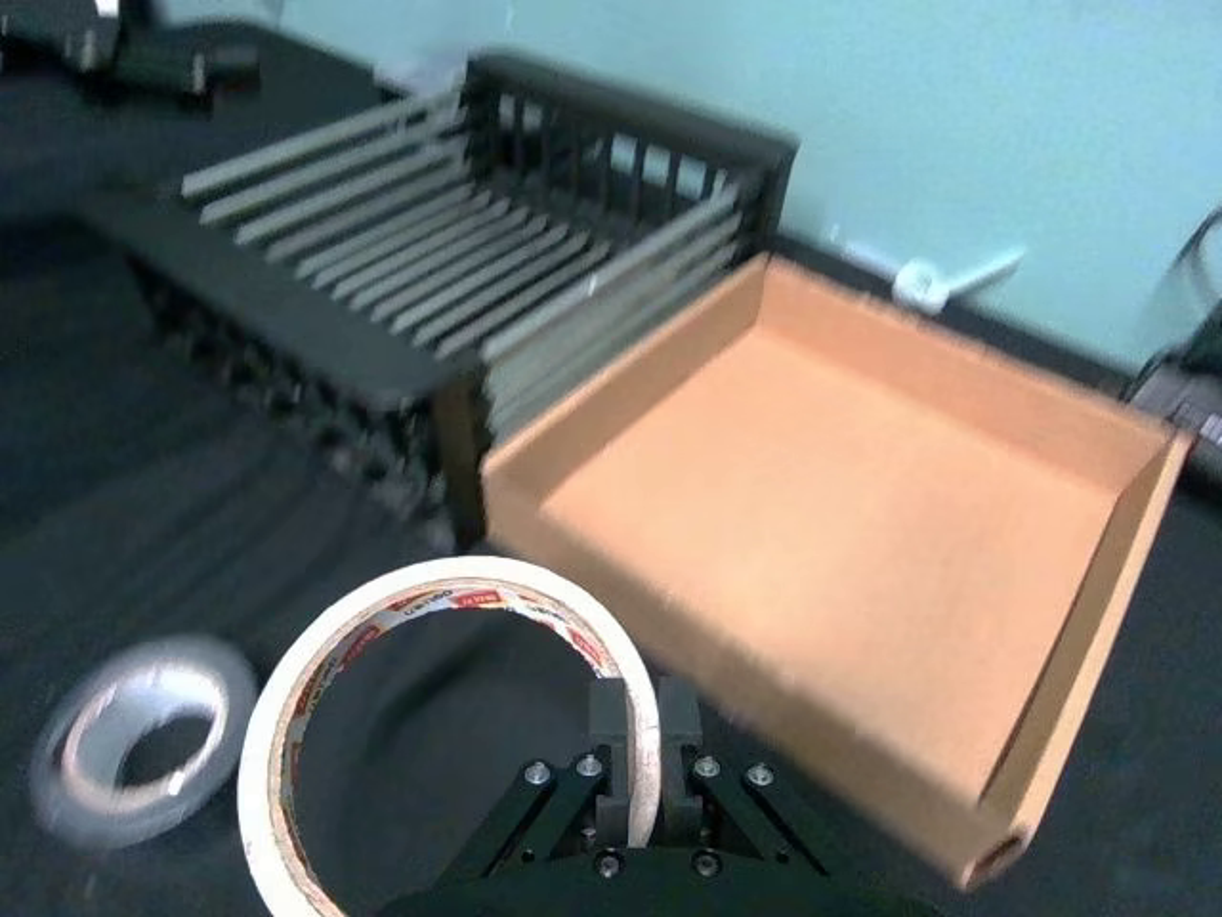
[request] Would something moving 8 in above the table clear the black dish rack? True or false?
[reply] True
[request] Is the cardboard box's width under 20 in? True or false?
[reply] True
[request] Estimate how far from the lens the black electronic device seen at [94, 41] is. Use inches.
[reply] 12.8 in
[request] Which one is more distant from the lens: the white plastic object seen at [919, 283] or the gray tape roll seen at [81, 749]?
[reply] The white plastic object
